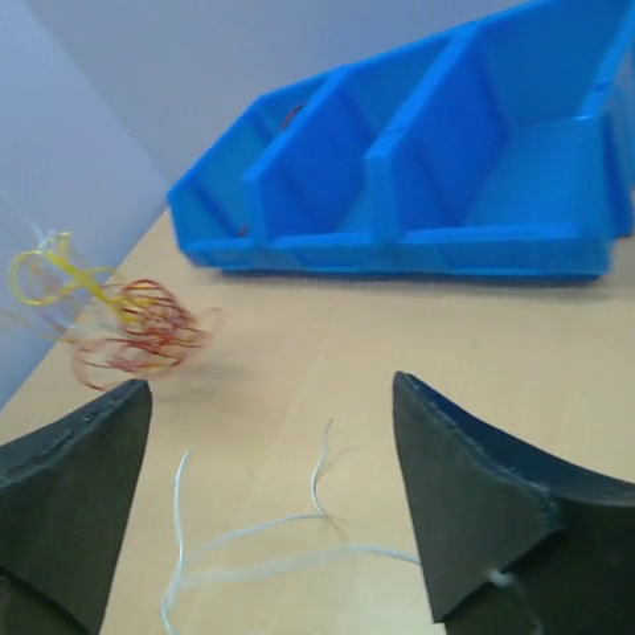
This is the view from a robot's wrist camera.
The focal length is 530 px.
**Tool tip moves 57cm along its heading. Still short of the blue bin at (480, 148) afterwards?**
nope

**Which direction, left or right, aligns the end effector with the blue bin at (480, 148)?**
right

